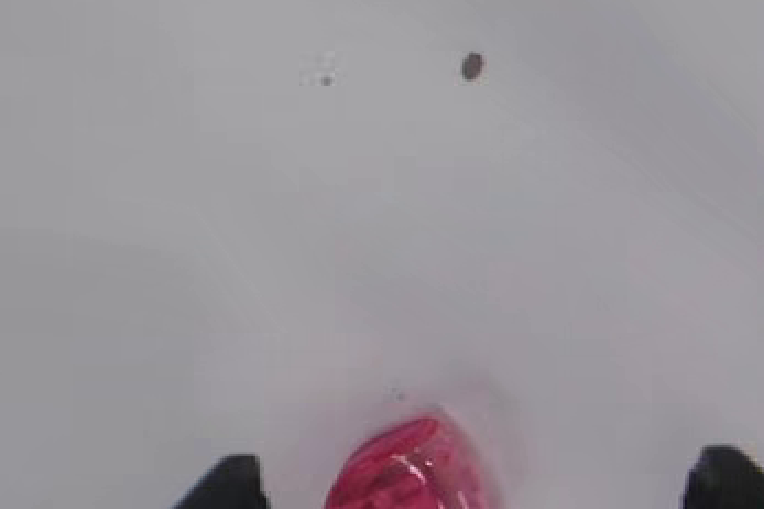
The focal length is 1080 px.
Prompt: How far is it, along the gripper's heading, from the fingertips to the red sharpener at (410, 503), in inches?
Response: about 5.0 in

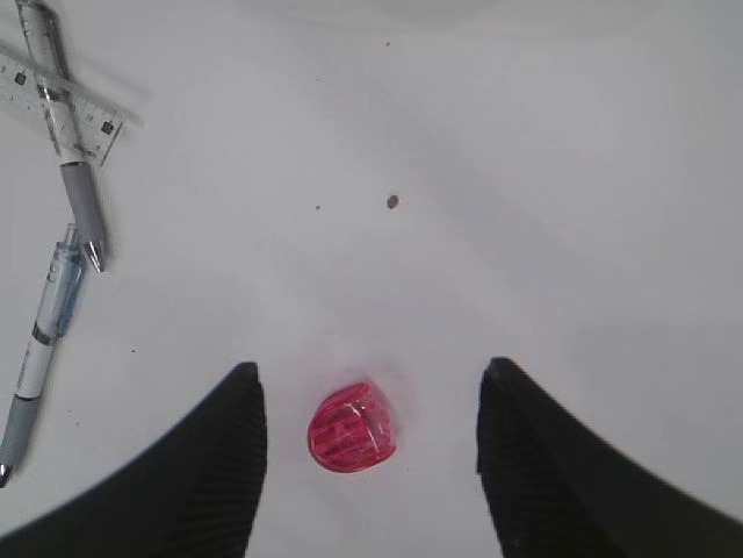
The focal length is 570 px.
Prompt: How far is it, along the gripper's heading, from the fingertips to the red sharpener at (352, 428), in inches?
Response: about 4.7 in

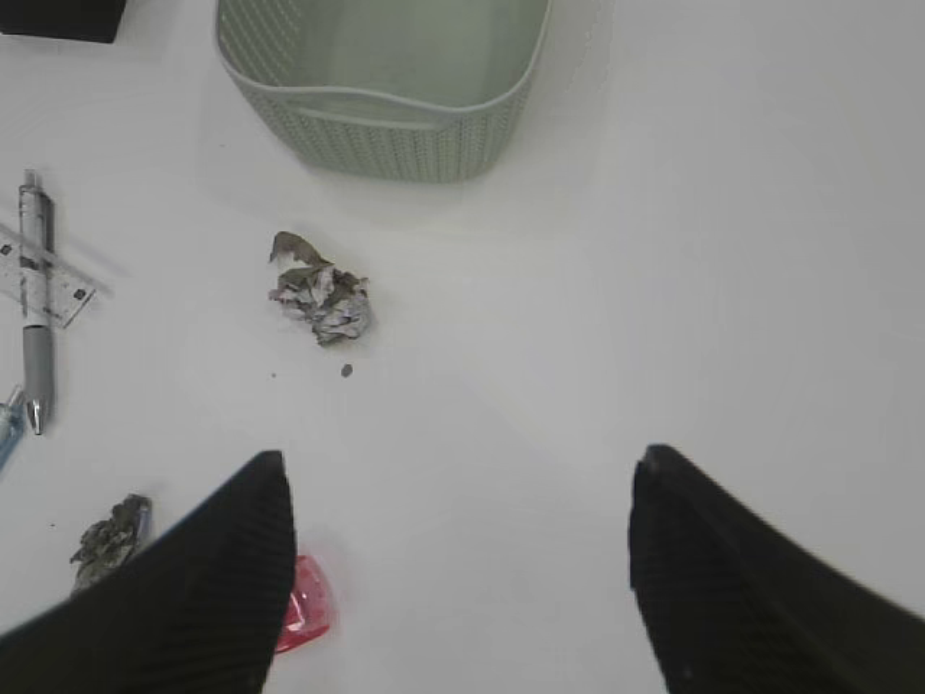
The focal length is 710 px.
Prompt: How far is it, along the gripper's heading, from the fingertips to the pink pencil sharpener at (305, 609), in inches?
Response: about 5.5 in

